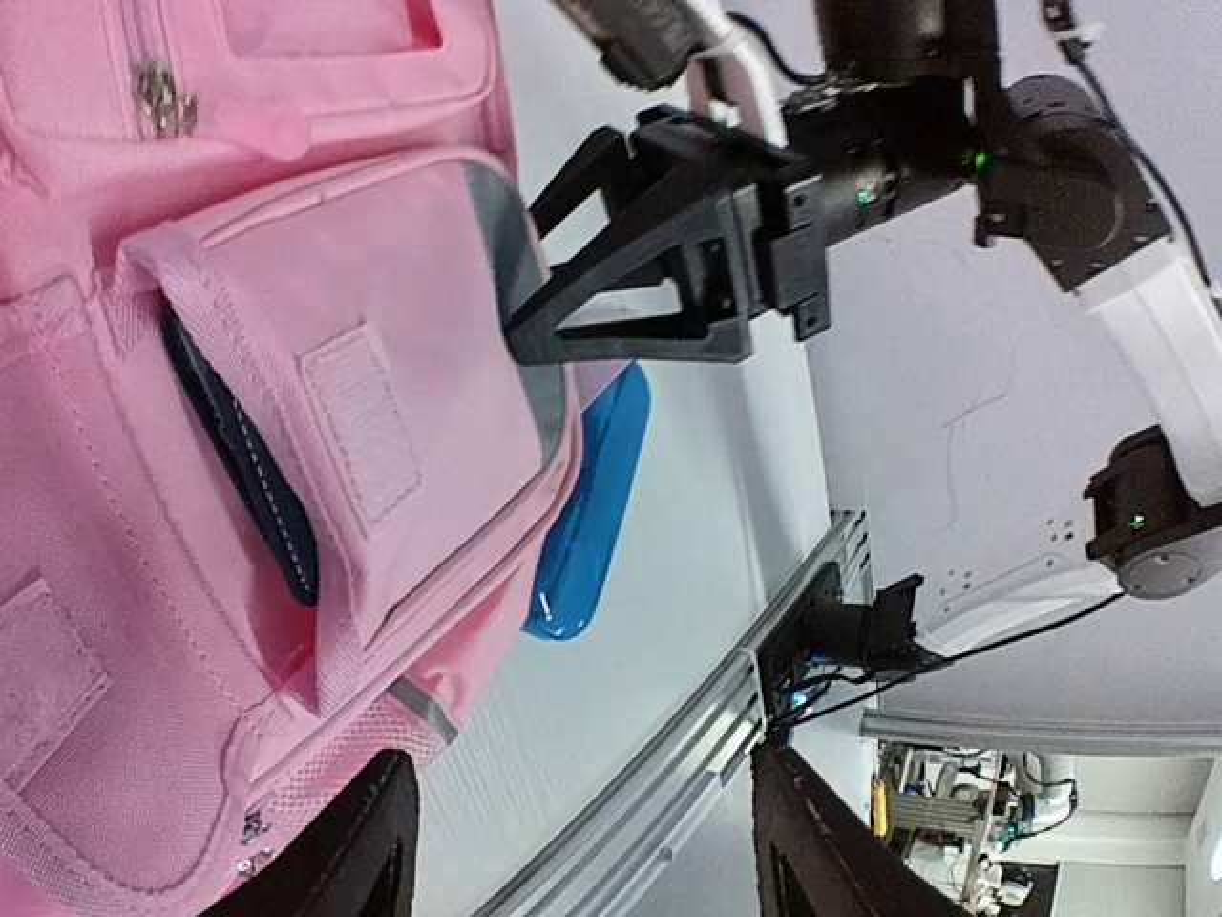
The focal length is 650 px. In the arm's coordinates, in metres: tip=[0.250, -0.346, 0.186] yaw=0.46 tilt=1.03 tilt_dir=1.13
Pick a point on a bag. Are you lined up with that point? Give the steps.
Bag: pixel (115, 574)
Where the gripper would land if lowered straight down: (322, 679)
Error right in the picture ≈ -0.052 m
Error up in the picture ≈ 0.028 m
Picture right, in the arm's axes = (cos(yaw), sin(yaw)) = (cos(0.46), sin(0.46)) = (0.896, 0.444)
Picture up, in the arm's axes = (-sin(yaw), cos(yaw)) = (-0.444, 0.896)
Move = error right × picture right + error up × picture up = -0.052 × (0.896, 0.444) + 0.028 × (-0.444, 0.896) = (-0.059, 0.002) m
Goal = tip + move = (0.250, -0.346) + (-0.059, 0.002) = (0.191, -0.344) m
Length of the move = √((-0.059)² + 0.002²) = 0.059 m
Lined up (within 0.02 m)? 0.059 ≥ 0.02, so no
